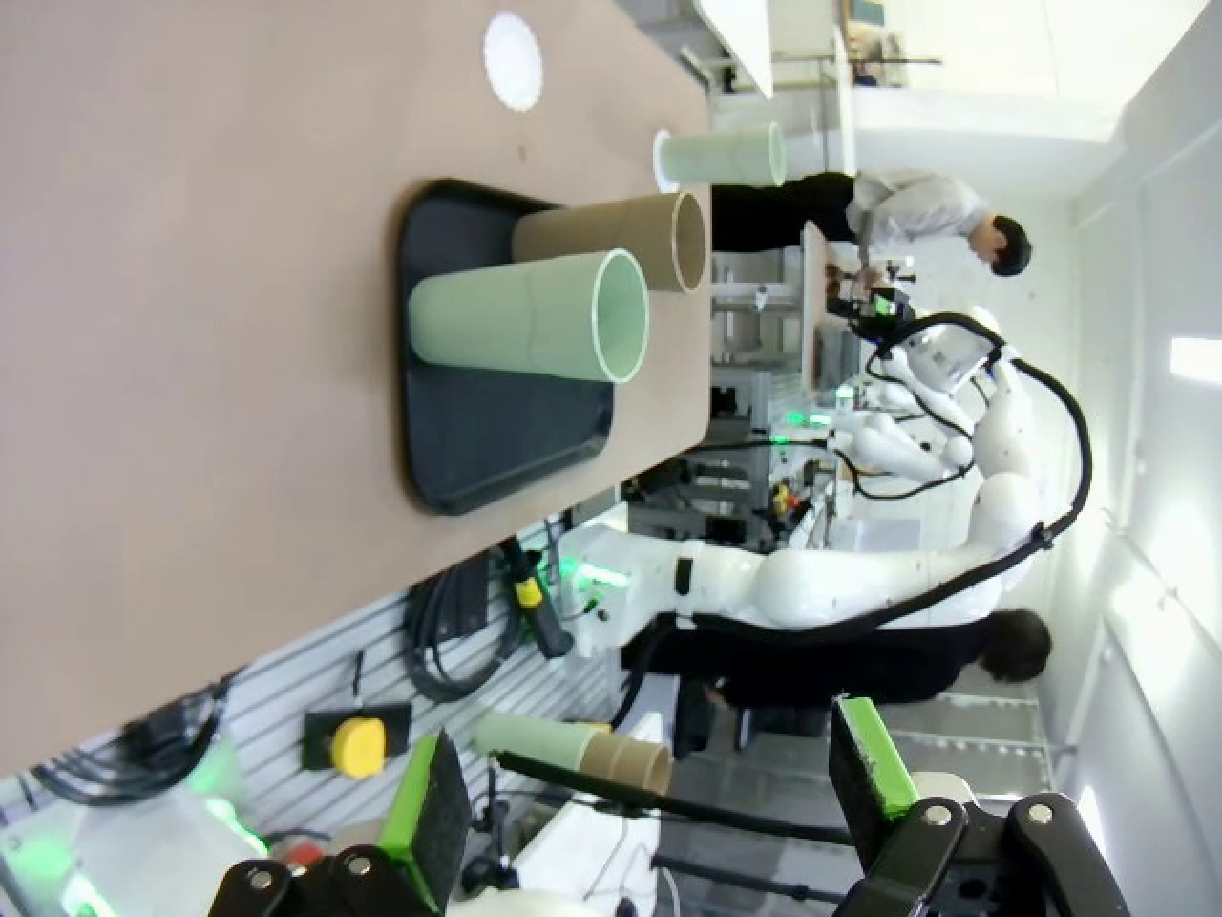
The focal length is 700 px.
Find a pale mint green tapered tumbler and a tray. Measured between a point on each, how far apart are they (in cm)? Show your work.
Pale mint green tapered tumbler: pixel (566, 316), depth ≈ 41.5 cm
Tray: pixel (485, 430), depth ≈ 59.2 cm
Offset across the image ≈ 10.0 cm
Depth offset = 59.2 - 41.5 = 17.7 cm
Straight-line distance = √(offset across the image² + depth offset²) = √(10.0² + 17.7²) = 20.3 cm
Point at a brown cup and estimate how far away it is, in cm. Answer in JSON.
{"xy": [631, 763], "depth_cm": 78.7}
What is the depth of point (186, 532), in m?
0.335
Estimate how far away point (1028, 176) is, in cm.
377.9
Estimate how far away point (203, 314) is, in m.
0.332
